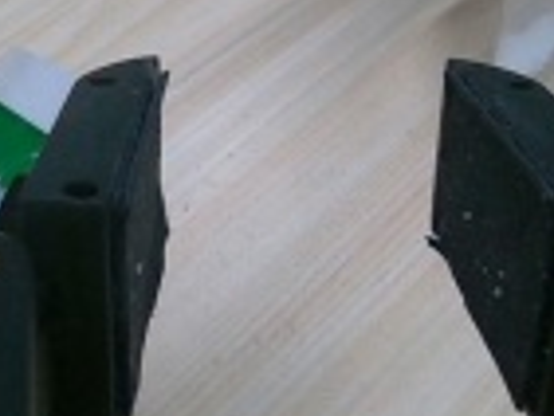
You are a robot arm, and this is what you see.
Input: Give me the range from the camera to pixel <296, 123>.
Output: In camera coordinates, pixel <296, 123> has a depth of 9.7 in.
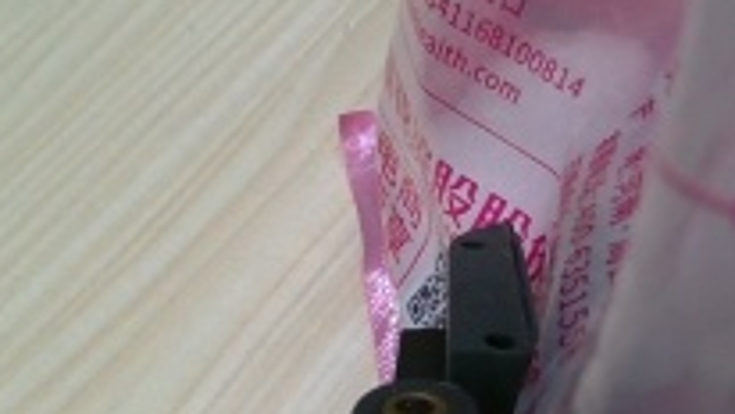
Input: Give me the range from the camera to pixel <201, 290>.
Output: In camera coordinates, pixel <201, 290> has a depth of 7.0 in.
